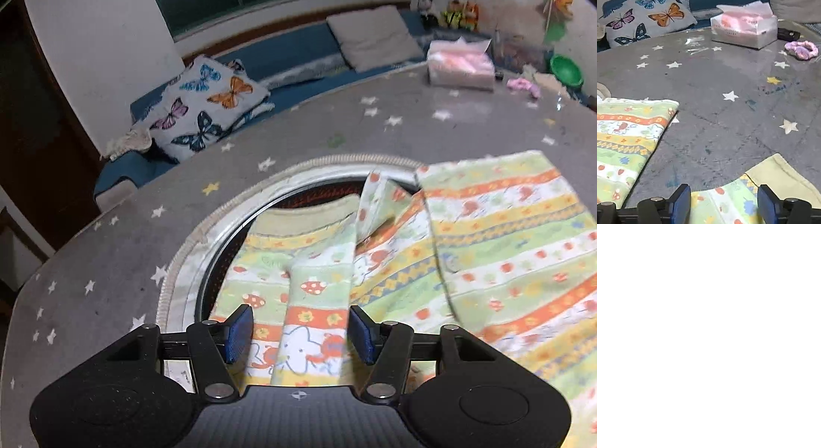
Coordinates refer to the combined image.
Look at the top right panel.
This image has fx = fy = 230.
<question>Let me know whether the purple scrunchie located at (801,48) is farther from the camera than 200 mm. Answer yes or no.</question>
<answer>yes</answer>
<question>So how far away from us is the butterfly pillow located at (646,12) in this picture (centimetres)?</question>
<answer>From where the picture was taken, the butterfly pillow located at (646,12) is about 144.5 cm away.</answer>
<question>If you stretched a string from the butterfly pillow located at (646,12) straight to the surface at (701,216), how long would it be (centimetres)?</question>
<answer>The distance from the butterfly pillow located at (646,12) to the surface at (701,216) is 156.0 cm.</answer>
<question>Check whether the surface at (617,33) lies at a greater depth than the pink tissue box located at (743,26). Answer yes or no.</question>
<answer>yes</answer>
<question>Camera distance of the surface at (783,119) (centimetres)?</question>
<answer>Relative to the camera, the surface at (783,119) sits at a depth of 26.4 cm.</answer>
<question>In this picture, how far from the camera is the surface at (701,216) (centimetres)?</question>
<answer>The surface at (701,216) is at a depth of 16.7 cm.</answer>
